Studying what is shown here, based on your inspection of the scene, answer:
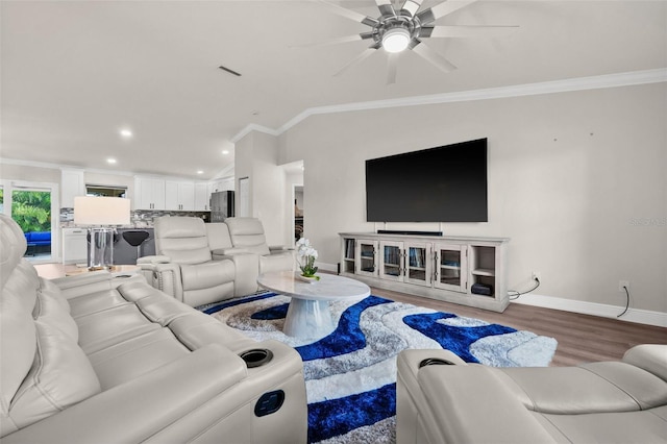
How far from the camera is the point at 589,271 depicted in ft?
9.41

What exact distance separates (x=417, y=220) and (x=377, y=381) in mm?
2639

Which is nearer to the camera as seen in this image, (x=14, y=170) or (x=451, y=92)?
(x=451, y=92)

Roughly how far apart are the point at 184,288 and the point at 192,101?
3.05 meters

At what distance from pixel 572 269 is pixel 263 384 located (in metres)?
3.48

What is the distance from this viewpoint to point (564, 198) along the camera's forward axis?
297 cm

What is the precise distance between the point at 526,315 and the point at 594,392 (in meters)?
2.41

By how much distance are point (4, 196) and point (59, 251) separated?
160 centimetres

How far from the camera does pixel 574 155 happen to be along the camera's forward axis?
2.94m

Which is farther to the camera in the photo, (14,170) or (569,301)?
(14,170)

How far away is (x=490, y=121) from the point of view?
135 inches

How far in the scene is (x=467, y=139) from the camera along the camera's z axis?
3.56 m

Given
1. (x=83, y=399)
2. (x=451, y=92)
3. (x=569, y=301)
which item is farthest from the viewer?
(x=451, y=92)

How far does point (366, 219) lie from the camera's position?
4438 millimetres

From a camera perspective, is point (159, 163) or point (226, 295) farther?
point (159, 163)

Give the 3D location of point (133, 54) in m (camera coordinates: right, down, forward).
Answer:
(-2.21, -1.85, 3.06)

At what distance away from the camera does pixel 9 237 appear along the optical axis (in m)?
1.02

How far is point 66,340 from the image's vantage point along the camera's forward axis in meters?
0.81

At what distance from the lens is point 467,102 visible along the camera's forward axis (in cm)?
357

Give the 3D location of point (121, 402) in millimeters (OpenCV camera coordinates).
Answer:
(-464, 395, 605)

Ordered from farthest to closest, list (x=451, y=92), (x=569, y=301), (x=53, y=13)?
(x=451, y=92) > (x=569, y=301) > (x=53, y=13)

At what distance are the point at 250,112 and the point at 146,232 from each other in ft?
9.12

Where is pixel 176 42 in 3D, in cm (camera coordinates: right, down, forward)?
(-163, -186, 287)
